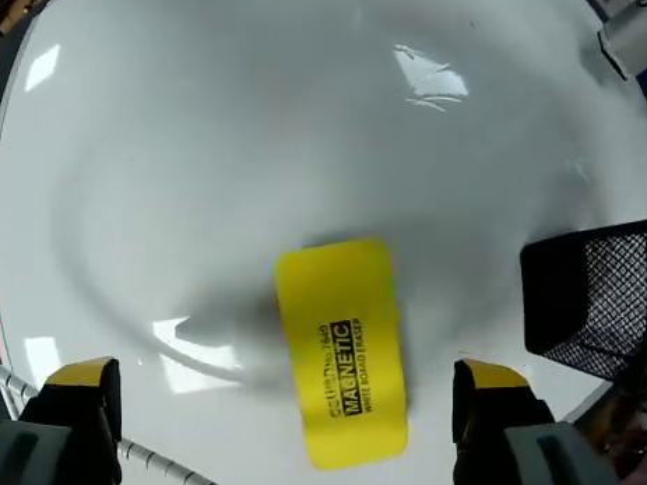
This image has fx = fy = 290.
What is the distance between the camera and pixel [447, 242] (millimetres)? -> 152 millimetres.
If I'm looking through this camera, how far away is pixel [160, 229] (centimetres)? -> 14.1 centimetres.
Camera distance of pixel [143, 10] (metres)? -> 0.153 metres.
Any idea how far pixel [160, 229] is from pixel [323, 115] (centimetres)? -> 11.0 centimetres.
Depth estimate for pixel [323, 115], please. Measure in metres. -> 0.153 metres.
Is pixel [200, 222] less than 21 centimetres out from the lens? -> Yes.
